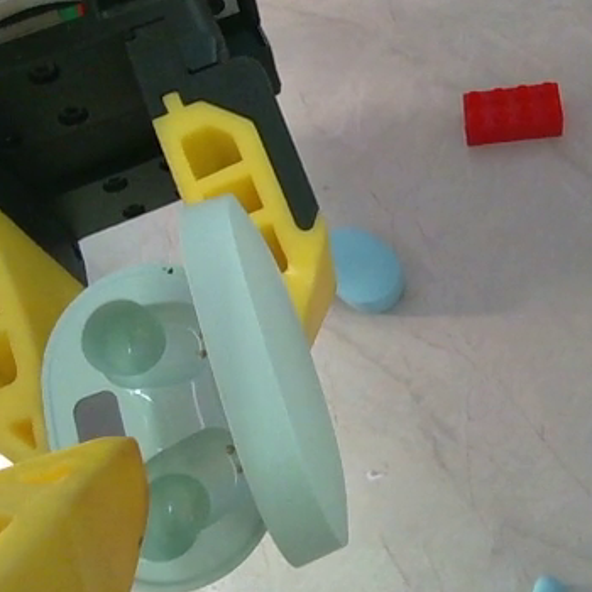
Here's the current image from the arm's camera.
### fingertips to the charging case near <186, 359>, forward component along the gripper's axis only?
About 0.034 m.

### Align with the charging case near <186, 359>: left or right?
My answer: left.

